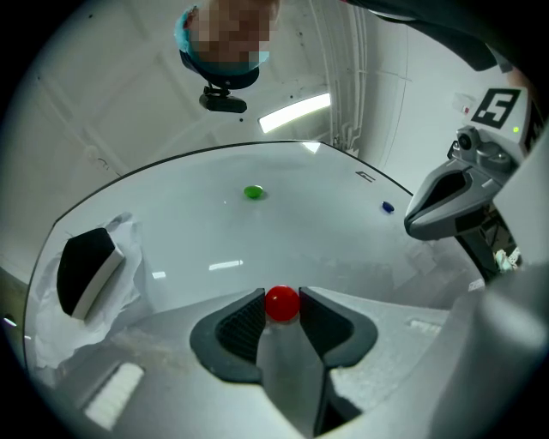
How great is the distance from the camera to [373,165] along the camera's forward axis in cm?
261.2

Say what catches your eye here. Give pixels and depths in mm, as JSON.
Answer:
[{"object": "red magnet", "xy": [282, 304], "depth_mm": 97}]

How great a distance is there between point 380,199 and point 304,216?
0.216m

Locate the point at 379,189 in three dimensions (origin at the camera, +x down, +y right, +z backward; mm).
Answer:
(-81, 273, -284)

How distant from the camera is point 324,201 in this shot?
211 mm

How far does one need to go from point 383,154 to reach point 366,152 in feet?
1.362

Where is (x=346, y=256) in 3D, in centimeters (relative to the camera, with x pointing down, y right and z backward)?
(4.3, 8.3, -14.0)

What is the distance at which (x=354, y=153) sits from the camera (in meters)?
2.663

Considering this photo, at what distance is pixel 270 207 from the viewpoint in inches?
7.36

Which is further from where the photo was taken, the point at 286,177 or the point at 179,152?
the point at 179,152

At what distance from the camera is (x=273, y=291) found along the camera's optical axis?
0.331 ft

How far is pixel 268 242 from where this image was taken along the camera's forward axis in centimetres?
14.5

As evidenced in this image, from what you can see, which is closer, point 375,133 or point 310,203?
point 310,203

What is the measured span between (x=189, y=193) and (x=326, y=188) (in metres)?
0.254

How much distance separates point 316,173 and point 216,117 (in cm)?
225.7

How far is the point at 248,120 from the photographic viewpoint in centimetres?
187.3

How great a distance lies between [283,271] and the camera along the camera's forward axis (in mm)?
123
